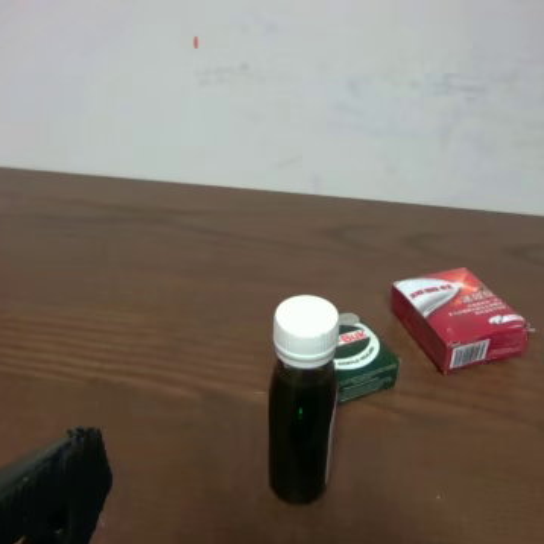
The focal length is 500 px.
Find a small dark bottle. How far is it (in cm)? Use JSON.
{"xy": [304, 321], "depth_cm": 21.5}
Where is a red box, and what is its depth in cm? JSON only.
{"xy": [467, 327], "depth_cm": 35.1}
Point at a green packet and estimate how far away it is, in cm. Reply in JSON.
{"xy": [365, 359], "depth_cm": 32.4}
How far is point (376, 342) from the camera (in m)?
0.34
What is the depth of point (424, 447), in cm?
30.0
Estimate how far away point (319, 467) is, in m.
0.25
